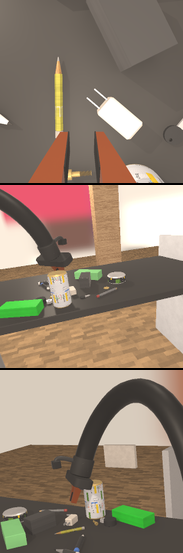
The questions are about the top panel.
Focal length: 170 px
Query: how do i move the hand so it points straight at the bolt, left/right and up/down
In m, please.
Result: left by 0.004 and down by 0.087
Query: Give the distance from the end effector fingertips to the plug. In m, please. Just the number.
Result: 0.071
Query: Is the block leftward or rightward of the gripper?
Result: right
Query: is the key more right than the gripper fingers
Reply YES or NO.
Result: YES
